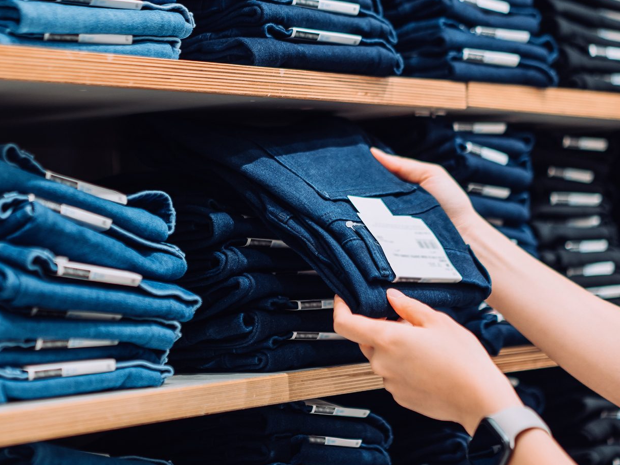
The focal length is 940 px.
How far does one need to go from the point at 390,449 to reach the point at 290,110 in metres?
0.60

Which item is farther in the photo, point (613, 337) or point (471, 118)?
point (471, 118)

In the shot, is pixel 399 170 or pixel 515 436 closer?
pixel 515 436

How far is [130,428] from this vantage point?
4.70 ft

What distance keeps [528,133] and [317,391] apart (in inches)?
28.7

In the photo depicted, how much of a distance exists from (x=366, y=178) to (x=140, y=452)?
53cm

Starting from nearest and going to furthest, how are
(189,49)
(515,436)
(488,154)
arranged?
(515,436)
(189,49)
(488,154)

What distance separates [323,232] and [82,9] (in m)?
0.40

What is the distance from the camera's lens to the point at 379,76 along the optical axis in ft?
4.63

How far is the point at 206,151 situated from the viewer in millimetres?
1271

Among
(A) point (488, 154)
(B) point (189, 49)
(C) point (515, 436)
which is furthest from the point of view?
(A) point (488, 154)

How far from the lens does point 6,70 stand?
95cm

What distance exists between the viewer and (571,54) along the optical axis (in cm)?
180

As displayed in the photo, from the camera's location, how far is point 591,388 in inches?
59.7

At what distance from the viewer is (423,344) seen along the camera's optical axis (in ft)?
3.57

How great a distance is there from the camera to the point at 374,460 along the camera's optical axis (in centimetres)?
141

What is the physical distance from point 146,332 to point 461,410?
0.38 m

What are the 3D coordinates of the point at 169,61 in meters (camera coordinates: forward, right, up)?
(1.11, -0.17, 0.20)

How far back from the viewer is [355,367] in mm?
1337

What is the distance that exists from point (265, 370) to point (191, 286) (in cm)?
16

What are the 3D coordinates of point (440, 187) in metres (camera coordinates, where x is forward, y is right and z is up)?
(1.49, 0.20, 0.07)

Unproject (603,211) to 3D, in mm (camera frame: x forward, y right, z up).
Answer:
(1934, 582, 41)

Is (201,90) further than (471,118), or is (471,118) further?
(471,118)
